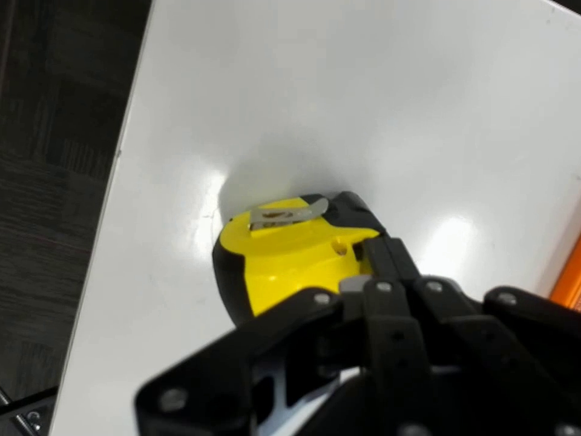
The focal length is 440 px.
Question: Would the spot at (x=328, y=411) be more than 40 millimetres from the camera in this shot?
Answer: yes

Question: Would the spot at (x=188, y=241) be more than 400 millimetres from the camera in this shot?
Answer: no

Question: Would the spot at (x=204, y=181) be more than 100 millimetres from the camera in this shot?
Answer: yes

Question: Would the spot at (x=164, y=252) be more than 470 millimetres from the camera in this shot?
Answer: no

Question: Would the spot at (x=9, y=123) be more than 2300 millimetres from the camera in this shot?
Answer: no

